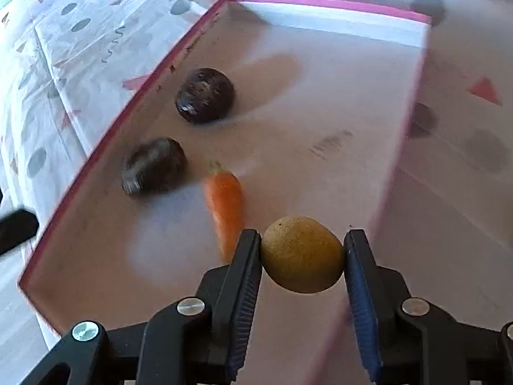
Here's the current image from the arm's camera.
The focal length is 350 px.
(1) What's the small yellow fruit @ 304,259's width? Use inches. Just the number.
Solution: 1.1
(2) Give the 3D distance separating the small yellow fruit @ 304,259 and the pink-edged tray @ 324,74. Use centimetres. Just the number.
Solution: 17.6
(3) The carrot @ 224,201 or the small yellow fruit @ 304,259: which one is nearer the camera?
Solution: small yellow fruit
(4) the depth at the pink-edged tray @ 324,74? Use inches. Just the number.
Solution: 10.3
